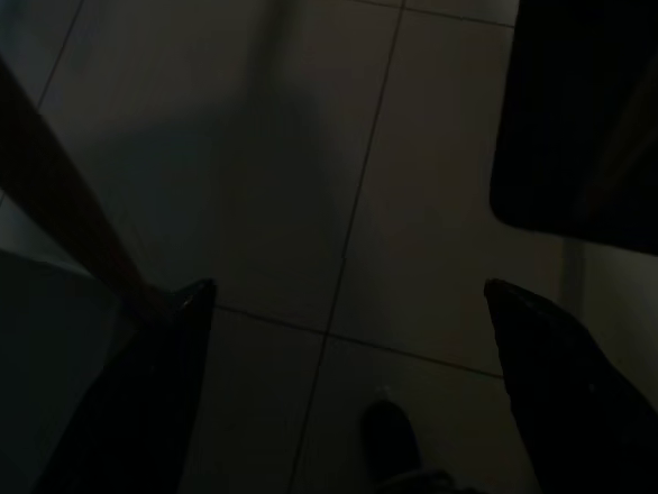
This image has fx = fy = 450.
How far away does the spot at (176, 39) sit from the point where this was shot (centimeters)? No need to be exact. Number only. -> 83
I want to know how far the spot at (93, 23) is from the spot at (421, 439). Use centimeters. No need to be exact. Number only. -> 93
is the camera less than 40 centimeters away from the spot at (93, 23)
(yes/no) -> no
